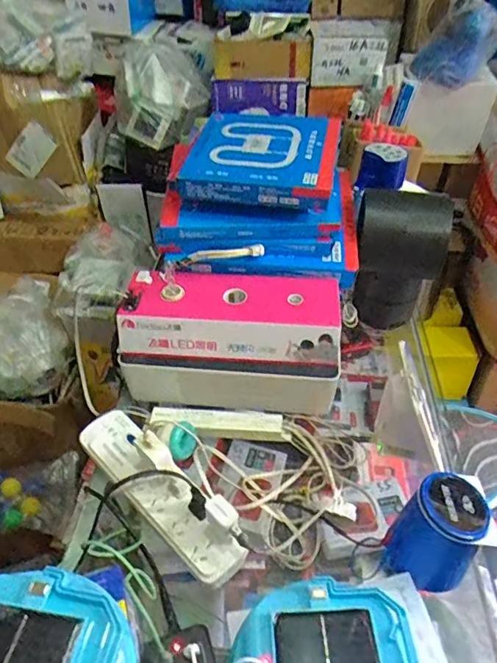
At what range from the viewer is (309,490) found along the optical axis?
64.2 cm

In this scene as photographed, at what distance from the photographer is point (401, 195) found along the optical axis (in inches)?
29.93

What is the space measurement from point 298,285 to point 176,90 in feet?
2.273

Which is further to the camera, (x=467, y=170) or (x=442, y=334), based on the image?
(x=442, y=334)

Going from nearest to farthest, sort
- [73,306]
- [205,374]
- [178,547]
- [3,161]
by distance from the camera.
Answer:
[178,547] → [205,374] → [73,306] → [3,161]

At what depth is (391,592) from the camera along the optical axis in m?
0.550

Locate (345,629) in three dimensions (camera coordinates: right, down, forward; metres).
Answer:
(0.089, 0.275, 0.459)

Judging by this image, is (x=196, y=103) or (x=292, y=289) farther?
(x=196, y=103)

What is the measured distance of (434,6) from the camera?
1047mm

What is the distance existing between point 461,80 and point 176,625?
1129 millimetres

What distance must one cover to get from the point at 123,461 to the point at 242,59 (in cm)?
92.9

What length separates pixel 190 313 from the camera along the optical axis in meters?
0.670

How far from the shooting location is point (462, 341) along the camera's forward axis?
126.9 cm

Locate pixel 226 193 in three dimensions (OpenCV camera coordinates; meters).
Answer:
(-0.029, -0.184, 0.662)

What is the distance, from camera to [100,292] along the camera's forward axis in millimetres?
1075

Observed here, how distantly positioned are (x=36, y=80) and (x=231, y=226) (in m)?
0.756

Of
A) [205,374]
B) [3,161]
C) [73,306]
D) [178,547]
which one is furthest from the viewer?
[3,161]

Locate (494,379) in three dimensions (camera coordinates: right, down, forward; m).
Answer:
(0.599, 0.117, 1.211)

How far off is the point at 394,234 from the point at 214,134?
333 millimetres

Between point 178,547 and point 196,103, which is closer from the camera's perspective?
point 178,547

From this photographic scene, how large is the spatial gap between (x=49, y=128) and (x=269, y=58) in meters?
0.532

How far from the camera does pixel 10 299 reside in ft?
3.680

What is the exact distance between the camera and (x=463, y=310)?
4.186 ft
